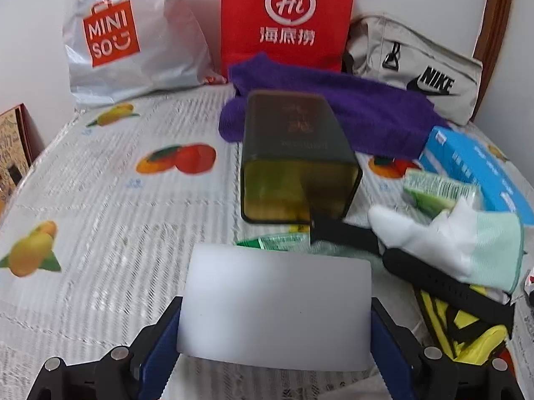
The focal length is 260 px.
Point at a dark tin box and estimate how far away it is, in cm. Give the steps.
Pixel: (297, 164)
Edges: (241, 156), (358, 162)
Apparent size = √((358 − 241)² + (162 − 156)²) = 117 px
Physical size ≈ 7.5 cm
Depth = focal length × physical size ÷ apparent size = 260 × 7.5 ÷ 117 = 16.7 cm
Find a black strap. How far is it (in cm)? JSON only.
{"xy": [440, 281], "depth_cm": 15.0}
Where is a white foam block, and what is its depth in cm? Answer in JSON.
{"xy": [280, 281], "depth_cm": 10.6}
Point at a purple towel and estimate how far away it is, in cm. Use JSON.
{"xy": [343, 109], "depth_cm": 31.8}
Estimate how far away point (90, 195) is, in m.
0.200
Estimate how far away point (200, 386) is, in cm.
11.9
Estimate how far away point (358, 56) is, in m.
0.400
